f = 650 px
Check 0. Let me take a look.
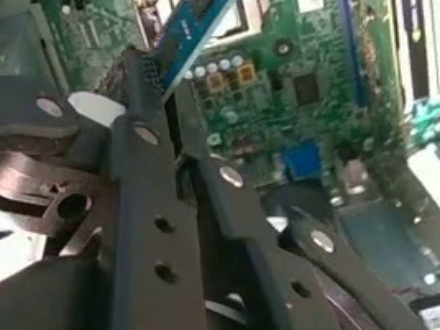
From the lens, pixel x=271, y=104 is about 40.3 cm away.
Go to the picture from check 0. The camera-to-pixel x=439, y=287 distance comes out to 33.0 cm.
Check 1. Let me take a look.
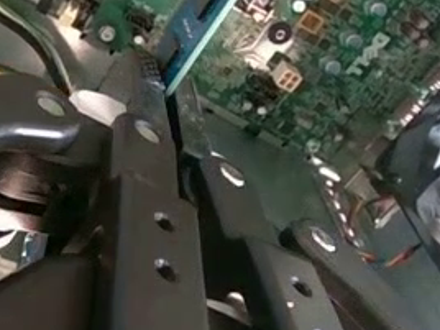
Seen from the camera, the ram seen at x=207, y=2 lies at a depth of 16.0 cm.
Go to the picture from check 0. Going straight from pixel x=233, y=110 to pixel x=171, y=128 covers 25.8 cm.
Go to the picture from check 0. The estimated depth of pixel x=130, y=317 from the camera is 7.5 cm.
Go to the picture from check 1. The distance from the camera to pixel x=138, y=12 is 31.7 cm.
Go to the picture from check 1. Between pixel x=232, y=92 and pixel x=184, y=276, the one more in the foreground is pixel x=184, y=276.
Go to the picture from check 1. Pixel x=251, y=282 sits 10.0 cm from the camera.
